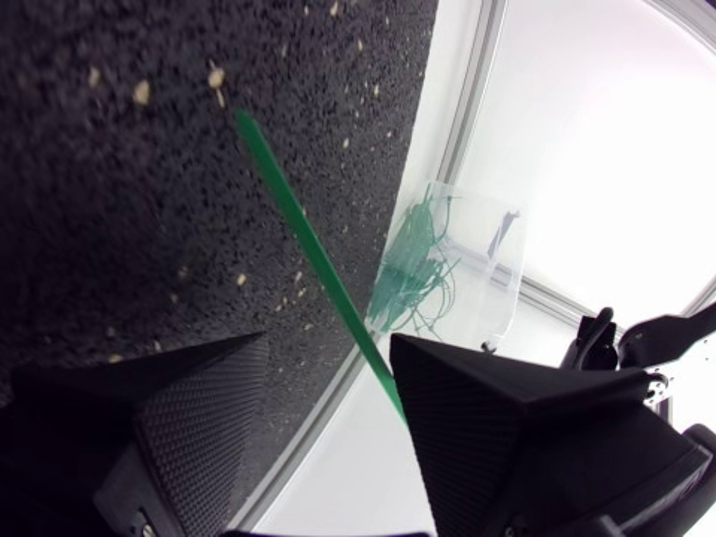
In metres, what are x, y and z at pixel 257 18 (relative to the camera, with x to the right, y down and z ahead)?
(-0.025, -0.065, 0.068)

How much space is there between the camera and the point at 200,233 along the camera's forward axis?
9.2 cm

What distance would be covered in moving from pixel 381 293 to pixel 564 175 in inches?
17.68

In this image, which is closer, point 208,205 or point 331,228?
point 208,205

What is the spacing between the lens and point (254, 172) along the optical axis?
0.103m

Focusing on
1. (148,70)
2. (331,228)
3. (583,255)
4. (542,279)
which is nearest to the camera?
(148,70)

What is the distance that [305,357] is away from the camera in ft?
0.885

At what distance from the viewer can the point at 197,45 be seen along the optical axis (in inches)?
2.27

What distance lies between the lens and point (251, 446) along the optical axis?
0.247 meters

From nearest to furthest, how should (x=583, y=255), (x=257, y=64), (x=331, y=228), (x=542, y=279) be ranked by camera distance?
1. (x=257, y=64)
2. (x=331, y=228)
3. (x=583, y=255)
4. (x=542, y=279)

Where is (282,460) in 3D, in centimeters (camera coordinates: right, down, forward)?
(-10.9, 29.5, 45.0)

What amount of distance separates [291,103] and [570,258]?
0.768m

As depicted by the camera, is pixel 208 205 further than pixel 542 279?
No

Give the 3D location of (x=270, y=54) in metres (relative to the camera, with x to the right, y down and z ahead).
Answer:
(-0.024, -0.061, 0.081)

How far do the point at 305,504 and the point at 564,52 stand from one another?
865 millimetres

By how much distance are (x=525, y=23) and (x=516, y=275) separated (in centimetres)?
43.2

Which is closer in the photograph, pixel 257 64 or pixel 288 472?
pixel 257 64

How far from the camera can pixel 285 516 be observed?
16.76 inches

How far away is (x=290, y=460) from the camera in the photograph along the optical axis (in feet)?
1.494

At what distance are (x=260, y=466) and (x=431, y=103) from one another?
435 millimetres

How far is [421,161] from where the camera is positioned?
43.0 centimetres

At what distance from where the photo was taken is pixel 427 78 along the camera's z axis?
0.272 meters

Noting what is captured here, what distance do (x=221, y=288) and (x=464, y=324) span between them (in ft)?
1.123
